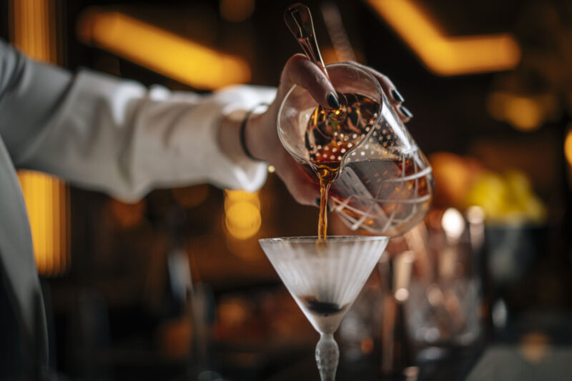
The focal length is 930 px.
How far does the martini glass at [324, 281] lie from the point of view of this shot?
27.0in
